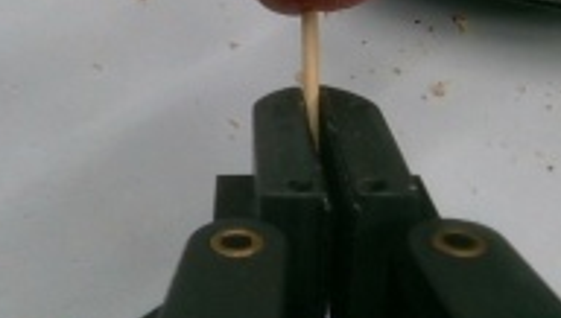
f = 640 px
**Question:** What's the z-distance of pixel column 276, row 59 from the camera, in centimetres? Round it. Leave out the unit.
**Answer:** 18

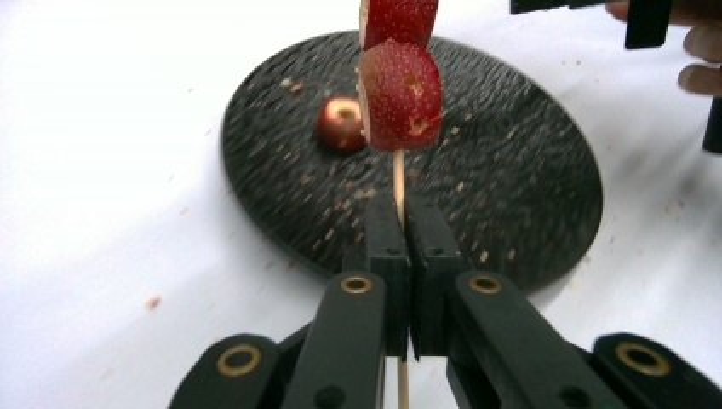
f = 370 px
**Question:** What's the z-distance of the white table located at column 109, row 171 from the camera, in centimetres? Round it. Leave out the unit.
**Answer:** 19

